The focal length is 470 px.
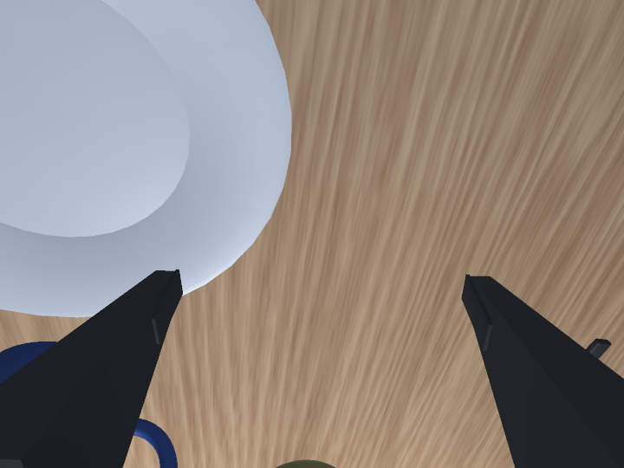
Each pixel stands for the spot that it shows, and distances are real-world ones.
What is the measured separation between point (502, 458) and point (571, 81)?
348 millimetres

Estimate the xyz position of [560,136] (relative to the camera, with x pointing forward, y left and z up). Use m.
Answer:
(0.230, -0.121, 0.048)

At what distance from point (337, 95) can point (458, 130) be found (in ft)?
0.202

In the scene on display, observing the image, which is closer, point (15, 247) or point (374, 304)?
point (15, 247)

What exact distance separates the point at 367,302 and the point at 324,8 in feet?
0.538

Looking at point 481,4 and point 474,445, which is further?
point 474,445

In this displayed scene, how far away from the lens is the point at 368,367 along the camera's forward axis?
0.318 m

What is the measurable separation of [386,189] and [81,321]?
17.9cm

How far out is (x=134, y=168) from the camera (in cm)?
20.4

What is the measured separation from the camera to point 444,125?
217 millimetres

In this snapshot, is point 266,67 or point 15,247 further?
point 15,247

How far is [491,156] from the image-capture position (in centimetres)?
23.1

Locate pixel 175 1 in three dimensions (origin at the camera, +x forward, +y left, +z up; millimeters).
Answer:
(162, 47, 80)

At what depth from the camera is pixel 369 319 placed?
0.289 meters

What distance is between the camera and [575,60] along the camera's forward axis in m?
0.207

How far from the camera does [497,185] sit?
0.242 meters

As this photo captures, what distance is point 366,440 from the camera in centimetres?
37.4

